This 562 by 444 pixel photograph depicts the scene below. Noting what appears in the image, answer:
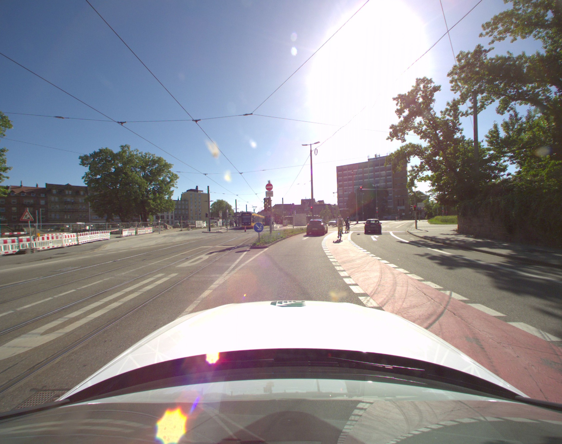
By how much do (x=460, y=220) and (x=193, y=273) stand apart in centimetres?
2271

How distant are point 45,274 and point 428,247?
16.1 meters

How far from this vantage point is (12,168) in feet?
73.3

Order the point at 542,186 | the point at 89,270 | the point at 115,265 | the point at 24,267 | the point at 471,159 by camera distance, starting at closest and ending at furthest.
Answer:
1. the point at 89,270
2. the point at 115,265
3. the point at 24,267
4. the point at 542,186
5. the point at 471,159

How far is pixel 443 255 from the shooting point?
880 centimetres

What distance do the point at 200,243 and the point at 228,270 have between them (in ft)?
31.8

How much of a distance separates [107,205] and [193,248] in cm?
4987

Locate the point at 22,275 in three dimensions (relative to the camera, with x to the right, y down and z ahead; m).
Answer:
(-8.47, 1.74, 6.77)

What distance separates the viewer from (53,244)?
15.9 meters

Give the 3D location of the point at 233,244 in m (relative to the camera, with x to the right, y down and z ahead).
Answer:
(-3.53, 1.57, 14.40)

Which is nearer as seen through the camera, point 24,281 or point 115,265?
point 24,281

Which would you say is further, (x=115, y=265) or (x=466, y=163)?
(x=466, y=163)

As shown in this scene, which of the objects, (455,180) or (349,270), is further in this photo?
(455,180)

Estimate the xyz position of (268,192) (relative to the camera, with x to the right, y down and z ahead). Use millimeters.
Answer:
(-1266, -2204, 16581)

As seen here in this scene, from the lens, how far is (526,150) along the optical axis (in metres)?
18.9

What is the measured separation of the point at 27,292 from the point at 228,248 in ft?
25.4

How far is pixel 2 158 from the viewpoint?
19.6 m

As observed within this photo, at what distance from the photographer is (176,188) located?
62.8 m

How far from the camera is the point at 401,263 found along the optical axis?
728 cm

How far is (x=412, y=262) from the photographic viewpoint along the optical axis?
7.46m

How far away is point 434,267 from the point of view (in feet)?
22.0

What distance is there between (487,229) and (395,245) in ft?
22.4

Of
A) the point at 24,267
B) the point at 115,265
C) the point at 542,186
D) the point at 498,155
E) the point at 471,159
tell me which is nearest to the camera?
the point at 115,265
